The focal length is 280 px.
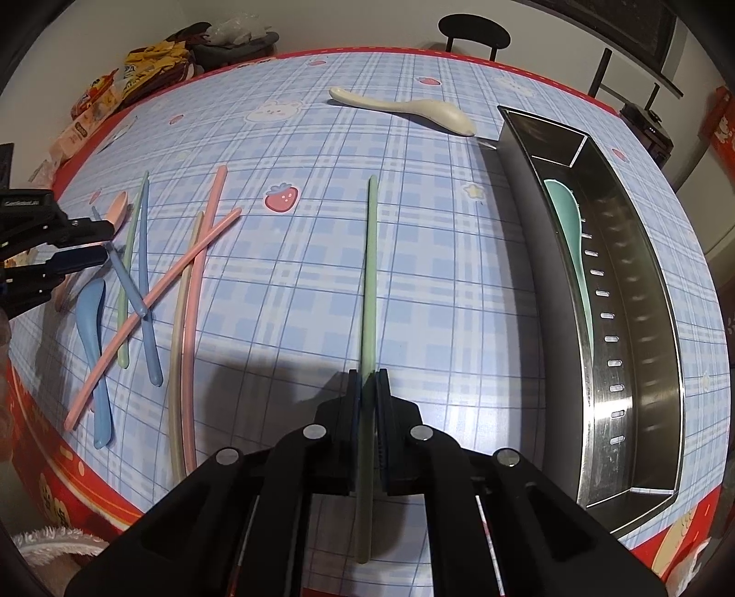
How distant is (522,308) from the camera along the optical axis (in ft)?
0.460

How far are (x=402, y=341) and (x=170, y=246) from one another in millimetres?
179

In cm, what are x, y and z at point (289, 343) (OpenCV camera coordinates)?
(-3.9, 1.9, 13.9)

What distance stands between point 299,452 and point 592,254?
21.3 cm

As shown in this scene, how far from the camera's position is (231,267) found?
0.160m

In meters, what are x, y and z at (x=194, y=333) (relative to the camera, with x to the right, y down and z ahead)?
(-0.100, 0.016, 0.142)

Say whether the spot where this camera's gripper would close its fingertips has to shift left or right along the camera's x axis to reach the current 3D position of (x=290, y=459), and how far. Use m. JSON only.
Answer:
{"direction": "left", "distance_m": 0.021}

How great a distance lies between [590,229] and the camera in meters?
0.160

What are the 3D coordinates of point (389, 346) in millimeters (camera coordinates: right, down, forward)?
(12, 20, 136)

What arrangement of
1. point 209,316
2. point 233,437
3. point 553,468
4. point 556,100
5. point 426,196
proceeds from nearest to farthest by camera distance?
point 553,468 → point 233,437 → point 209,316 → point 426,196 → point 556,100

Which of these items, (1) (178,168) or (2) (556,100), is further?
(2) (556,100)

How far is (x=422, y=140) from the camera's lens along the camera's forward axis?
0.201 metres

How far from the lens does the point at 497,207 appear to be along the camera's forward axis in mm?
169

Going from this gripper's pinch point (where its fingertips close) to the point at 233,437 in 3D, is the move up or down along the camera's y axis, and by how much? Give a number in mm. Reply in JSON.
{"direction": "down", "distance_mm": 31}

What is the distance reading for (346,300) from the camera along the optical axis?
14.7 centimetres

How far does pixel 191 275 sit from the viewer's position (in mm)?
156

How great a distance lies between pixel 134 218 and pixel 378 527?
0.305 m

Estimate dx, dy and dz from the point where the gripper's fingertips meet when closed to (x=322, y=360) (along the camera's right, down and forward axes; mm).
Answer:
(-22, -10, 6)

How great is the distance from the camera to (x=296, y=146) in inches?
8.08

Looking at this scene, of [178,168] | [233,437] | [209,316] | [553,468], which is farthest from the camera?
[178,168]

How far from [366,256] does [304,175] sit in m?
0.087

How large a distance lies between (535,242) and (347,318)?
0.120 m

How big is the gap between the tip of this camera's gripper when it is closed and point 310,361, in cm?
3.0

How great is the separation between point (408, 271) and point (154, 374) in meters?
0.164

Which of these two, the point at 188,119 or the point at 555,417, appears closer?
the point at 555,417

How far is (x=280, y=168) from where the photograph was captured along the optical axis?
0.637 feet
